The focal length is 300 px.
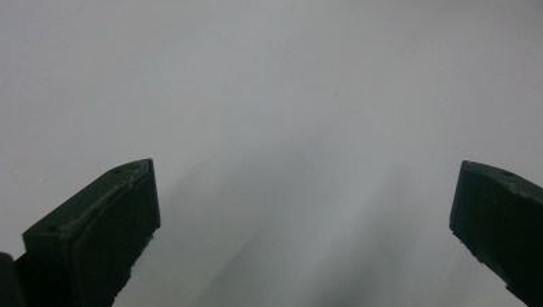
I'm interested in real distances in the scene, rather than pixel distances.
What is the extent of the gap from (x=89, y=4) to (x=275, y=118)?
0.203m

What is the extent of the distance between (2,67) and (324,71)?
22.2 centimetres

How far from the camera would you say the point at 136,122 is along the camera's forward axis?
17.9cm

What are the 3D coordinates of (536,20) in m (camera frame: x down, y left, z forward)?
(-0.104, -0.206, 0.226)

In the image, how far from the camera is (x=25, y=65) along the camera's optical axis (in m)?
0.210

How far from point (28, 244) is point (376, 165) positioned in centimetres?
14.4

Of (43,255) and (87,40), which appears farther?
(87,40)

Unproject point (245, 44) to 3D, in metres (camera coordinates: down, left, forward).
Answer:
(-0.079, 0.019, 0.217)

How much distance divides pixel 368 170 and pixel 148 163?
0.366ft

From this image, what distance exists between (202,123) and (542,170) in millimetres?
186

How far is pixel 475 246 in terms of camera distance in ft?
0.268

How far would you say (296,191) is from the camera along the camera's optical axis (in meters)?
0.151

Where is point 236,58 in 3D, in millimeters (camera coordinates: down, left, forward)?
(-66, 24, 209)

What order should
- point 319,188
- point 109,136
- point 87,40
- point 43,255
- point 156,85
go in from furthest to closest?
point 87,40, point 156,85, point 109,136, point 319,188, point 43,255

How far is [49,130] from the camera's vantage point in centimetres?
17.7

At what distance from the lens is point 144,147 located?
0.168 m

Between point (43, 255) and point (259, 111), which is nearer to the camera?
point (43, 255)

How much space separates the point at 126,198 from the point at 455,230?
93 mm

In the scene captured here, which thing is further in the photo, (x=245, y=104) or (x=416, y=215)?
(x=245, y=104)

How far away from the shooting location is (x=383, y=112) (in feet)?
0.584

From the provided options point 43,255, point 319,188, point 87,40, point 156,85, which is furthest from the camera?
point 87,40

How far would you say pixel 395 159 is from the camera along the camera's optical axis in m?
0.159

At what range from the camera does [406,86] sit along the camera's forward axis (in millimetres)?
190
